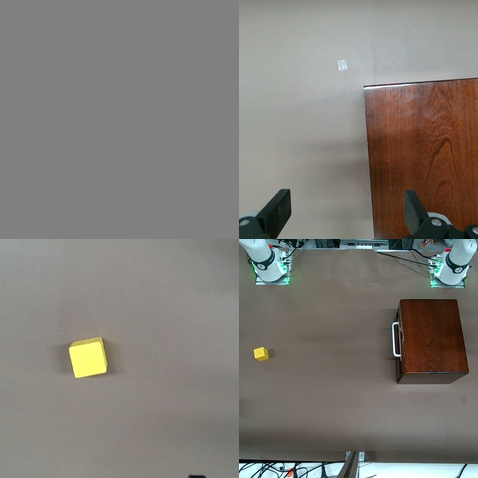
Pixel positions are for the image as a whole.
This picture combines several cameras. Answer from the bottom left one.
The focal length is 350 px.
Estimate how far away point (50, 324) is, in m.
0.567
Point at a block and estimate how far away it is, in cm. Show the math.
Location: (87, 359)
Edges: (70, 360), (105, 355)
Size in the image = √((105 - 70)² + (360 - 355)²) = 35 px
Actual size ≈ 5.3 cm
Distance from the camera = focal length × actual size / size in the image = 350 × 5.3 / 35 = 53.0 cm
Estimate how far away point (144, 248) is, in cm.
54.0
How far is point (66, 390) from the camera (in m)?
0.591
